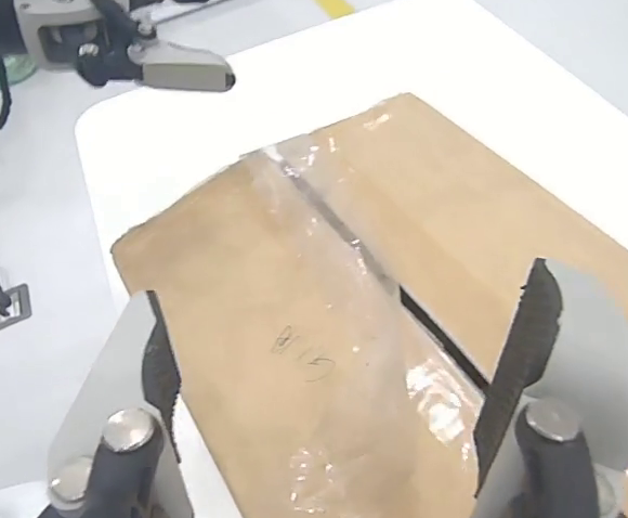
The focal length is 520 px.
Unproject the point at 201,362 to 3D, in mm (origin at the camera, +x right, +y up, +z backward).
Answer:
(-60, -55, -272)

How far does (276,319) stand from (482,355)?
108 millimetres

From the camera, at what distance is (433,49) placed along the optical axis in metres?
0.702

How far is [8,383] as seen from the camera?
1185 millimetres

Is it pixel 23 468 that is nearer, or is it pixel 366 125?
pixel 366 125

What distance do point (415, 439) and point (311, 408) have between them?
52 millimetres

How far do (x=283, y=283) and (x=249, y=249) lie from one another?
33 millimetres

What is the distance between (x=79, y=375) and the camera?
1170 mm

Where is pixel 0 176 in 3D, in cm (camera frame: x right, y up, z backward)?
(-96.1, 24.6, -164.0)

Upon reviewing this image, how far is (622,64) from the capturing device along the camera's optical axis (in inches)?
62.18

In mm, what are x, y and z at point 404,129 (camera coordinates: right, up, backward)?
(59, 86, -358)

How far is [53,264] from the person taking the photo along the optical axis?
4.545 ft

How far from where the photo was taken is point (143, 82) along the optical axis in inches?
11.36

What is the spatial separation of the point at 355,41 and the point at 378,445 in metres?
0.639

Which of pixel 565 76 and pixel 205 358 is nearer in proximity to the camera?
pixel 205 358

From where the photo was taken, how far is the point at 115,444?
8.6cm

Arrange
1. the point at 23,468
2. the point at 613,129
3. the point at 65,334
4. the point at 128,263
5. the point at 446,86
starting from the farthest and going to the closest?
1. the point at 65,334
2. the point at 23,468
3. the point at 446,86
4. the point at 613,129
5. the point at 128,263

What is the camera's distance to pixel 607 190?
1.673ft

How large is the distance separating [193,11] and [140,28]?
2.045 meters

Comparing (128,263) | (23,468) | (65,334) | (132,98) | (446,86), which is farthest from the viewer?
(65,334)

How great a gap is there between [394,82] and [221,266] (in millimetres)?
453

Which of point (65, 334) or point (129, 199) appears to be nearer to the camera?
point (129, 199)

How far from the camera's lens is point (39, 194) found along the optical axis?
1560 millimetres
